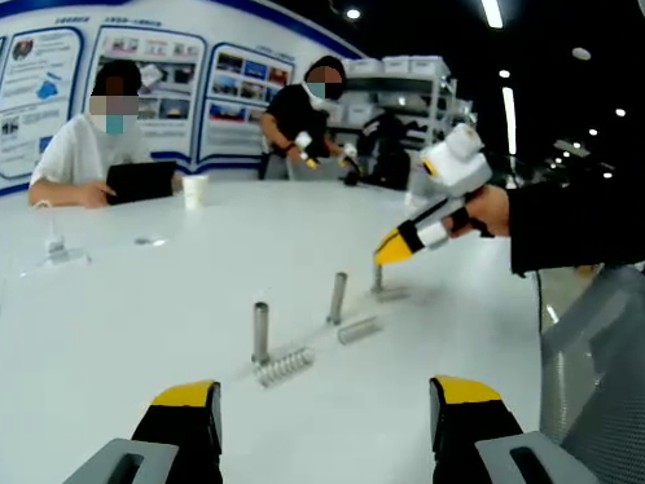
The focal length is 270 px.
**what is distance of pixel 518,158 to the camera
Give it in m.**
Roughly 3.133m

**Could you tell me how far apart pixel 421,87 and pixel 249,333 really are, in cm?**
Roughly 275.2cm

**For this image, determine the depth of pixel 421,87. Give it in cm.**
Roughly 224.1cm

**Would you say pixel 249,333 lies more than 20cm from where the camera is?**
Yes

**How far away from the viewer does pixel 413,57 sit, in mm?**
Roughly 2035mm

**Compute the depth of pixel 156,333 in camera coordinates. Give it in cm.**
Roughly 22.1cm

